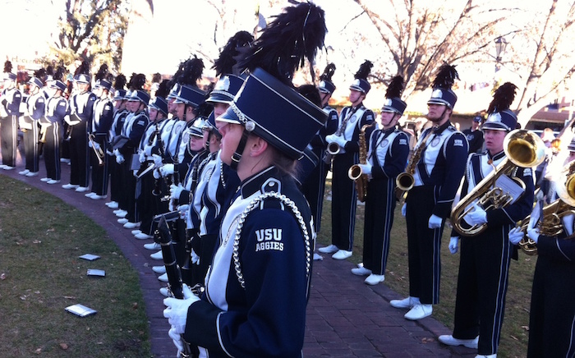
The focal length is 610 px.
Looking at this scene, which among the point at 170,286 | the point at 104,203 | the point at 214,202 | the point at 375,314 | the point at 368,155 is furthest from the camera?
the point at 104,203

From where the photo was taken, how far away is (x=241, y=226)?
2287mm

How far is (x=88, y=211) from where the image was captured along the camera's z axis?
11.2 m

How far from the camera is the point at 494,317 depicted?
5.38 m

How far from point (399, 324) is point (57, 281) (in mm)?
3757

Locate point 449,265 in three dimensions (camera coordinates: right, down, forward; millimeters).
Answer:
(2458, 1313, 9250)

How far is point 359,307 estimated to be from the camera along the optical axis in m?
6.85

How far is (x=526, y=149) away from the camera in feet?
16.6

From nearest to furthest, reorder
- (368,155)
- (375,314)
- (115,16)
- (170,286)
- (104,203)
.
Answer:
1. (170,286)
2. (375,314)
3. (368,155)
4. (104,203)
5. (115,16)

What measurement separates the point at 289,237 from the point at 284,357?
0.41 meters

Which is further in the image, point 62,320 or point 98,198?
point 98,198

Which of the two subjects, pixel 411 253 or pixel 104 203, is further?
pixel 104 203

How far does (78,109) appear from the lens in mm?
13492

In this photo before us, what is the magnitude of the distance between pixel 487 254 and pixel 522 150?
97 cm

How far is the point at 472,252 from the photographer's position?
5527mm

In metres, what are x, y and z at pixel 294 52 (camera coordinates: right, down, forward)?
(0.03, -0.55, 2.68)

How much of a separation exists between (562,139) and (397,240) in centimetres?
684

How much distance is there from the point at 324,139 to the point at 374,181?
1.67 meters

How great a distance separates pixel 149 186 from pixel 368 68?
381 cm

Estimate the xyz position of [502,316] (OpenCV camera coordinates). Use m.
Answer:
(1.90, 1.22, 5.41)

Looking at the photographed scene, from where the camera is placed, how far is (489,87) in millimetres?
30812

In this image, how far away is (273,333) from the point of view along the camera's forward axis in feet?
6.92

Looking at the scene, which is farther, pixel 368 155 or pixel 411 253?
pixel 368 155
